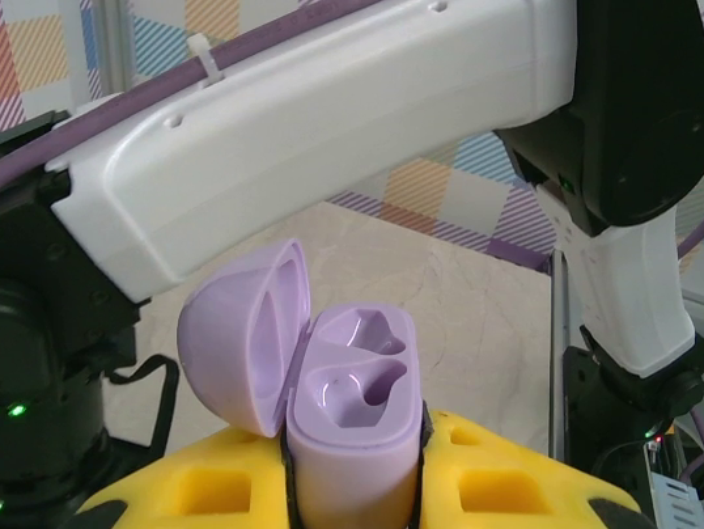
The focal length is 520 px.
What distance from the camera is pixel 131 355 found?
0.728ft

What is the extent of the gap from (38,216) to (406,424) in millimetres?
130

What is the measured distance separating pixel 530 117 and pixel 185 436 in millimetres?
358

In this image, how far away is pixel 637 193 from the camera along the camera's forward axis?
8.42 inches

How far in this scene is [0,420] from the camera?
0.639ft

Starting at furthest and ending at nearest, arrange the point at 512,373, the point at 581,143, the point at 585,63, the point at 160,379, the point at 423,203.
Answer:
1. the point at 423,203
2. the point at 512,373
3. the point at 160,379
4. the point at 581,143
5. the point at 585,63

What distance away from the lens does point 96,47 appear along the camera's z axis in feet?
2.550

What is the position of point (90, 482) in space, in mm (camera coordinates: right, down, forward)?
(-121, 101, 238)

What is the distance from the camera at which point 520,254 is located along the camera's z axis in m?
0.773

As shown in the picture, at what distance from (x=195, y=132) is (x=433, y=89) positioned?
8.0 cm

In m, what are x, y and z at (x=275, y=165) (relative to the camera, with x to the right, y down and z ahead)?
(-0.026, -0.033, 0.172)

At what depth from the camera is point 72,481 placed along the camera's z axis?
22.9 cm

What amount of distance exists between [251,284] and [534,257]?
0.753 m

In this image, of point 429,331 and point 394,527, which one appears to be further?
point 429,331

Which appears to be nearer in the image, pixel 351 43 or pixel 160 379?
pixel 351 43

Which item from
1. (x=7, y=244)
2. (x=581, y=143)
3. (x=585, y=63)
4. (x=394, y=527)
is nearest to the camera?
(x=394, y=527)

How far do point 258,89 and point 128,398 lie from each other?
358mm

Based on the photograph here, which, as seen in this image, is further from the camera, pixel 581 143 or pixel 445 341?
pixel 445 341

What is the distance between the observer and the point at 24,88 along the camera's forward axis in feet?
2.236

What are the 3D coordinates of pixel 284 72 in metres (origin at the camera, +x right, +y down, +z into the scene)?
(-0.021, -0.061, 0.161)

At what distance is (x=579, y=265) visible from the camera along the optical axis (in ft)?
1.026

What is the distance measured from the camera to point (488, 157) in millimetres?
713

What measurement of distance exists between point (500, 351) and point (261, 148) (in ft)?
1.497
